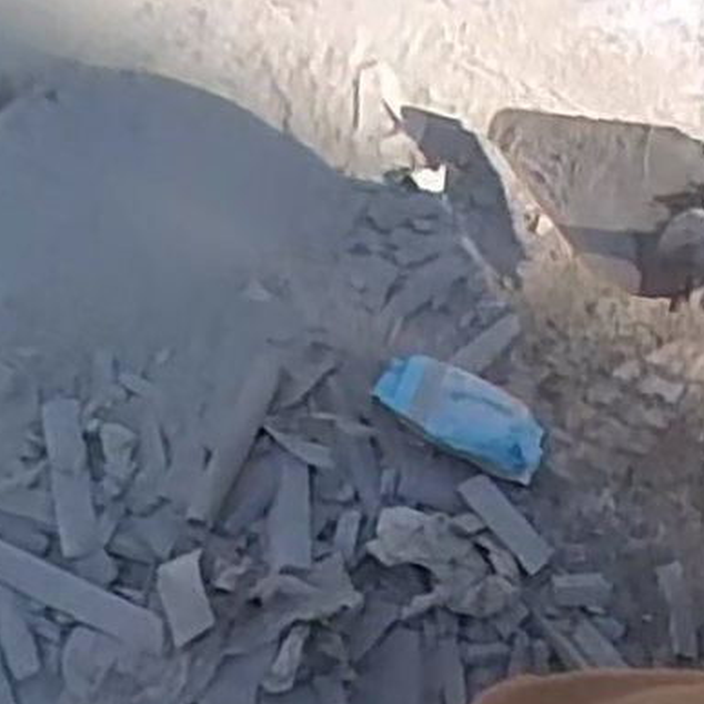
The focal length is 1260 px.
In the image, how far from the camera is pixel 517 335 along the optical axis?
0.806 metres

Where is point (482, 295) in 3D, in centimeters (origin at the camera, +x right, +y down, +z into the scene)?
(8.6, -3.7, 81.9)

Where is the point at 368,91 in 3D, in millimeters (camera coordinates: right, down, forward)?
(13, -183, 900)

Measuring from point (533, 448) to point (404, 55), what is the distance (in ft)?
1.055

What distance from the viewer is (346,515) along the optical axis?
2.464ft

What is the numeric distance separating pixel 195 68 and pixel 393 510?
37.8 centimetres

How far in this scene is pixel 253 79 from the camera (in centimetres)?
91.7

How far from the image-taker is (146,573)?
737mm

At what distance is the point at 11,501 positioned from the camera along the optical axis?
0.751 meters

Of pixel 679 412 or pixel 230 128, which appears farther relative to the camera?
pixel 230 128

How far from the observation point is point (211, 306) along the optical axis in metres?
0.824

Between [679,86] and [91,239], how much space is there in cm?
42.2

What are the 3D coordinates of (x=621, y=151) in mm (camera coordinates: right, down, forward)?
(165, -122, 765)

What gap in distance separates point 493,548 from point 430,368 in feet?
0.390

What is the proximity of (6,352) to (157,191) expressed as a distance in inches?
5.96

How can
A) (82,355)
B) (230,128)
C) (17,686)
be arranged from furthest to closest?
(230,128) > (82,355) > (17,686)

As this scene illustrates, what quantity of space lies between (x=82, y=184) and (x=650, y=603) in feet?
1.536

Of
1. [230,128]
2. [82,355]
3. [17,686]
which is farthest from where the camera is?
[230,128]

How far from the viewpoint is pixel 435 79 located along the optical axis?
90.3 centimetres

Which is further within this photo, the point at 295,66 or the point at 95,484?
the point at 295,66

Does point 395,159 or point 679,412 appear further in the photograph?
point 395,159

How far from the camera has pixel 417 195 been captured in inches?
33.58

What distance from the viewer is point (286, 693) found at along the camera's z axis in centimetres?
70.2
